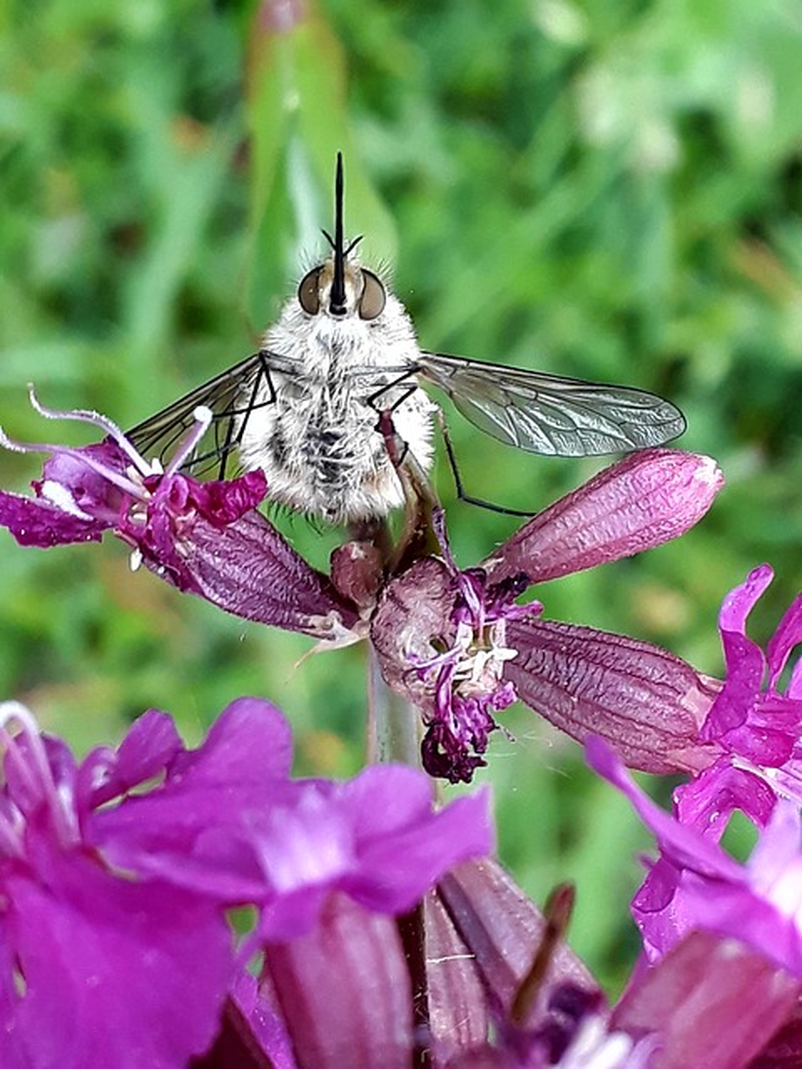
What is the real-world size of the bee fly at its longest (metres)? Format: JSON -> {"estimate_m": 0.021}
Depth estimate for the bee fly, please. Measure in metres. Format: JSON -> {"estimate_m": 0.088}
